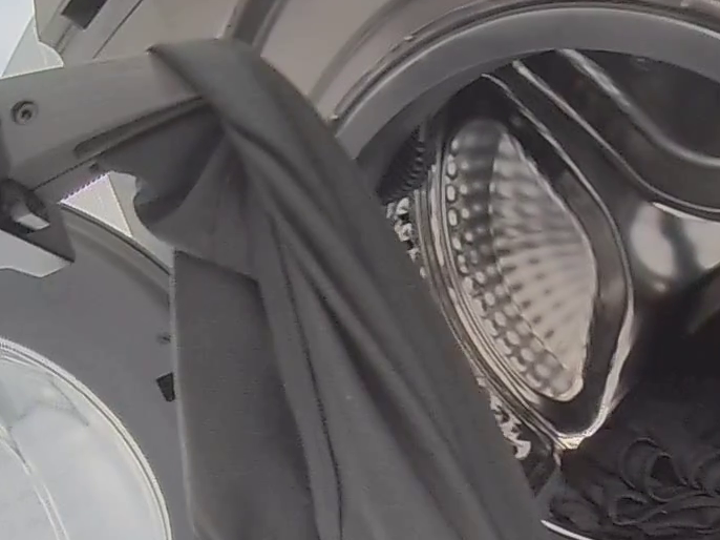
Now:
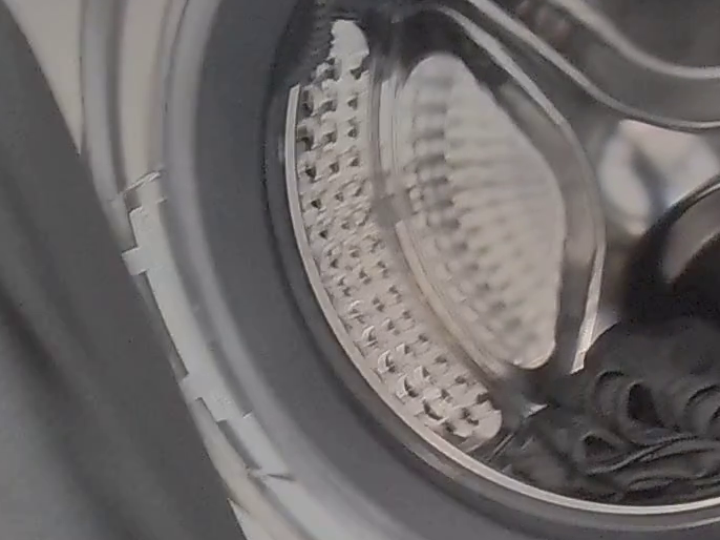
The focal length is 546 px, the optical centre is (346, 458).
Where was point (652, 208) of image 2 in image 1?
[677, 272]
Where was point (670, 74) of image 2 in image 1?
[699, 163]
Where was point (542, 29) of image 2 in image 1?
[589, 112]
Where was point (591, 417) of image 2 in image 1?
[623, 480]
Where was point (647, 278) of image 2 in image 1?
[670, 332]
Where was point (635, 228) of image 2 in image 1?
[661, 287]
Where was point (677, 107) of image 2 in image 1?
[704, 193]
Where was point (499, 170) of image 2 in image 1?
[537, 232]
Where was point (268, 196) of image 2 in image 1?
hidden
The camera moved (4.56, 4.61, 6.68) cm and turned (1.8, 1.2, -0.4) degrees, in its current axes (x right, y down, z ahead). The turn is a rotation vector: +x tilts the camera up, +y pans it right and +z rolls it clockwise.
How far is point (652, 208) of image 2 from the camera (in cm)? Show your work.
In image 1: (677, 272)
Lens distortion: too large to triangulate
Depth ~ 35.2 cm
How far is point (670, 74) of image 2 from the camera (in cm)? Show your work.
In image 1: (699, 163)
Lens distortion: too large to triangulate
Depth ~ 29.5 cm
